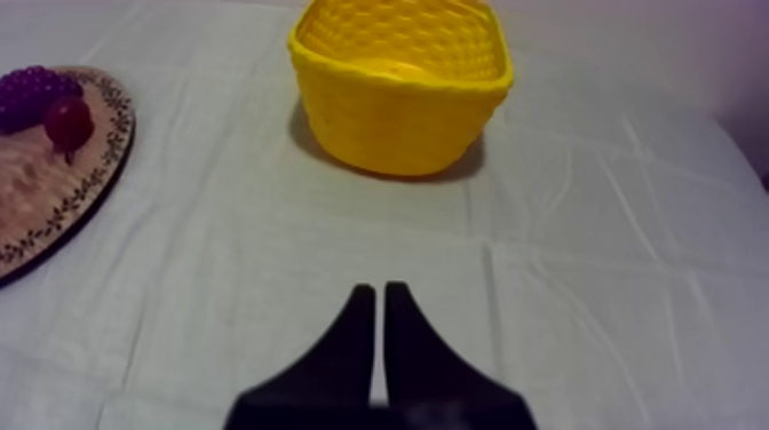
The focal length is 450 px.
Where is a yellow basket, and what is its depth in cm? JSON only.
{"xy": [402, 60], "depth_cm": 49.9}
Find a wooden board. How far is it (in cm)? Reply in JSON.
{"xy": [54, 191], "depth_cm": 28.7}
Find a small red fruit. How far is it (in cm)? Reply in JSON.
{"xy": [68, 121], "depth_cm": 30.6}
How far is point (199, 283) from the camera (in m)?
0.277
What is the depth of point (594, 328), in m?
0.315
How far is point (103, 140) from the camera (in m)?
0.329
